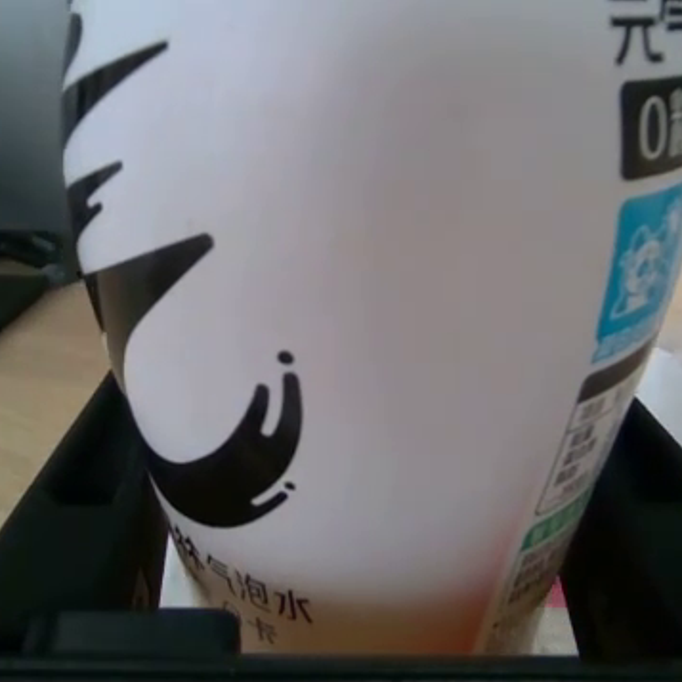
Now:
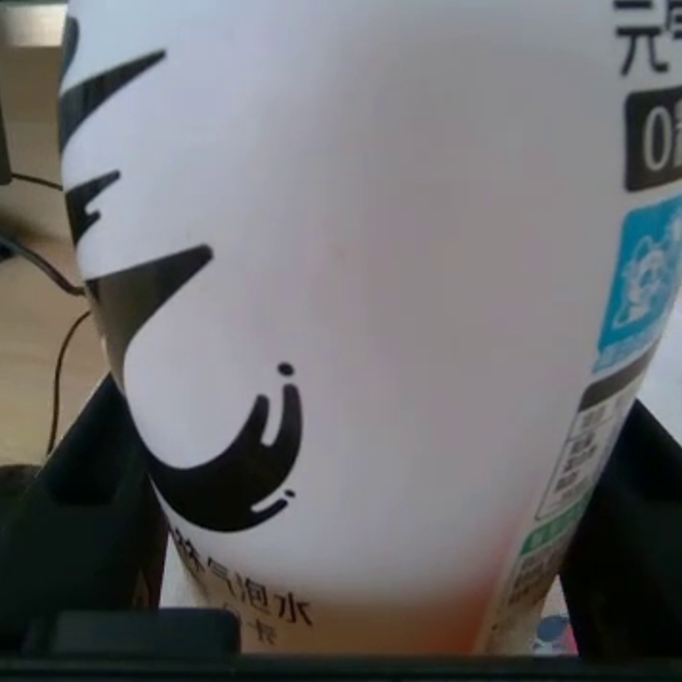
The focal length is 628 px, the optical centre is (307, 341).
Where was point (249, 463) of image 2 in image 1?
on the gripper
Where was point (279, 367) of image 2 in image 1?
moved
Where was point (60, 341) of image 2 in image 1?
hidden
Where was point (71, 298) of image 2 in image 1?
hidden
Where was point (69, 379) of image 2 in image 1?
hidden
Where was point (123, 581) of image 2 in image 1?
on the gripper
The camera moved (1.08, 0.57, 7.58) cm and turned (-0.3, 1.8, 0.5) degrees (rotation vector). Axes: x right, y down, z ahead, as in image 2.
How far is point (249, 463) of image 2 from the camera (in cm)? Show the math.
Same point in image 1: it moves with the camera, so can't triangulate
Depth by eye ≈ 6.8 cm
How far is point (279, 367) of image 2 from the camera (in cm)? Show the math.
Same point in image 1: it moved, so can't triangulate
Depth by eye ≈ 6.2 cm
